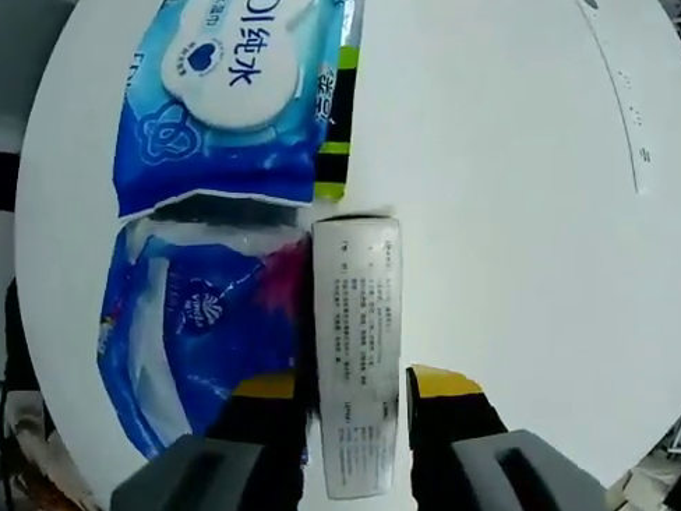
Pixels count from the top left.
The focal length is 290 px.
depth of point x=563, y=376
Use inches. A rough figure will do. The depth is 6 inches.
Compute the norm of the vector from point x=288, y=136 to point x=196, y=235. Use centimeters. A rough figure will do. roughly 5 centimeters
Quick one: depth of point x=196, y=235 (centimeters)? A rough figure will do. That's 10 centimeters.
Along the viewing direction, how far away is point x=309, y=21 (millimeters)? Looks like 108 millimeters.
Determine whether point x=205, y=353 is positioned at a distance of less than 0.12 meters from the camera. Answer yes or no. Yes
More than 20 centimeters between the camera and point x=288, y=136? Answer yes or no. No
